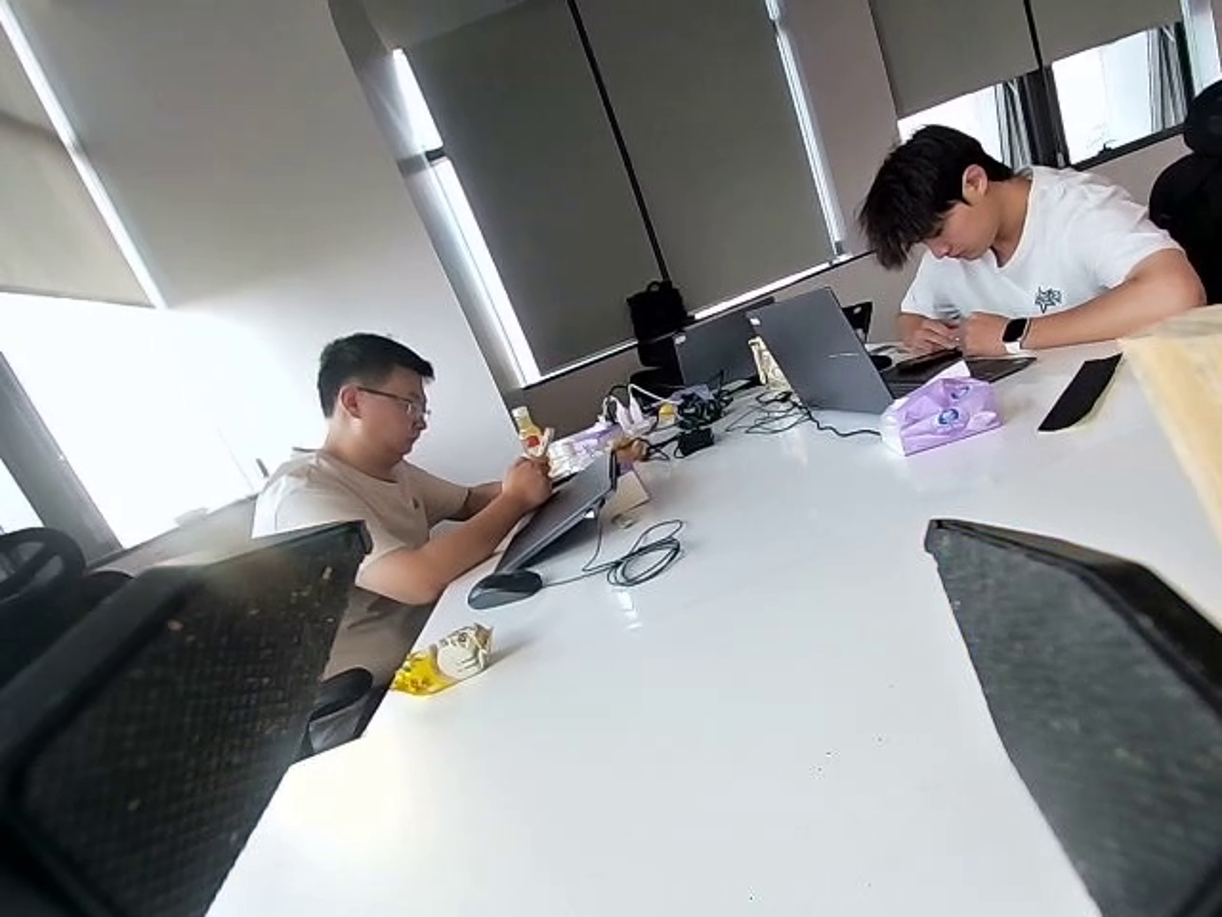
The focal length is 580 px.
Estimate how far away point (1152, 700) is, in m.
0.051
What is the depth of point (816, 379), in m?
1.033
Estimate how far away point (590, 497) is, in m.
0.857
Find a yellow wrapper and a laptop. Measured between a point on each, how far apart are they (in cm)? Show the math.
Yellow wrapper: pixel (461, 654), depth ≈ 57.8 cm
Laptop: pixel (583, 495), depth ≈ 90.0 cm
Offset across the image ≈ 18.5 cm
Depth offset = 90.0 - 57.8 = 32.2 cm
Straight-line distance = √(offset across the image² + depth offset²) = √(18.5² + 32.2²) = 37.1 cm
